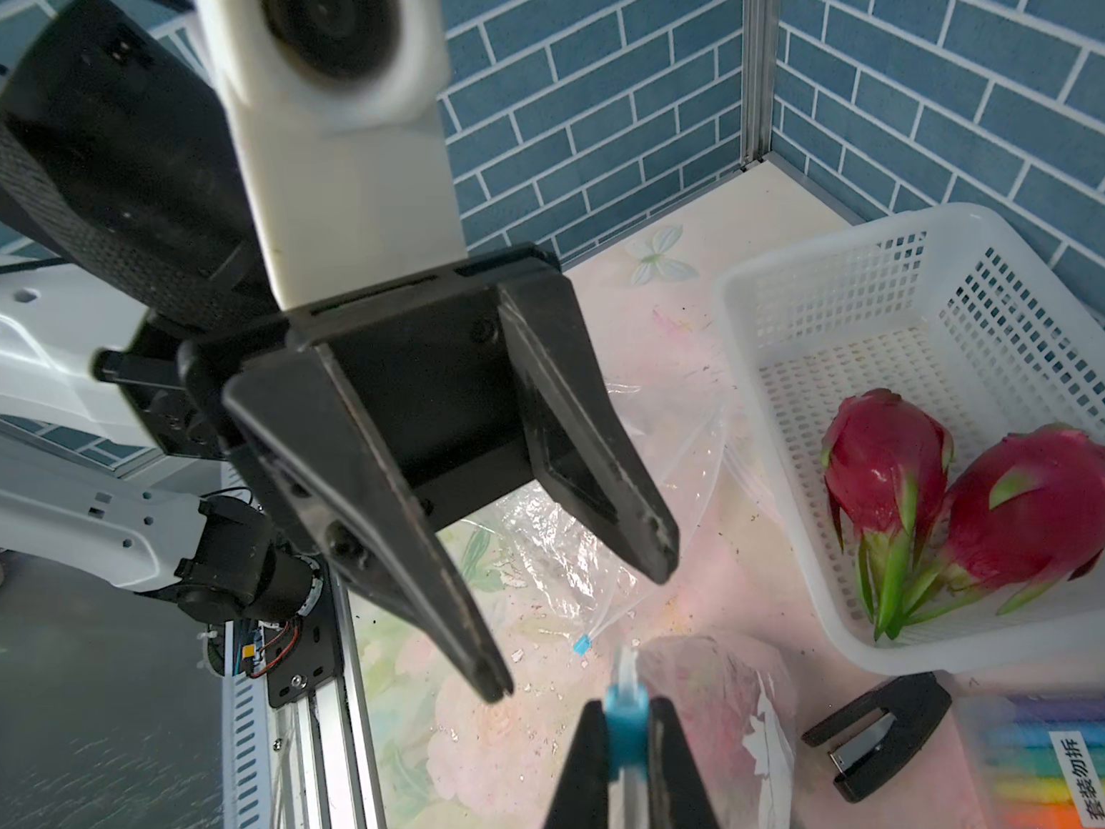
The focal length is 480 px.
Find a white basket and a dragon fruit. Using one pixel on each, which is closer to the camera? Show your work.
White basket: at (920, 305), depth ≈ 50.6 cm
Dragon fruit: at (1034, 498), depth ≈ 32.9 cm
Depths: 32.9 < 50.6
Closer: dragon fruit
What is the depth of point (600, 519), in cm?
13.0
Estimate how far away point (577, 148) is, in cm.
62.0
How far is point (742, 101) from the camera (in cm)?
66.9
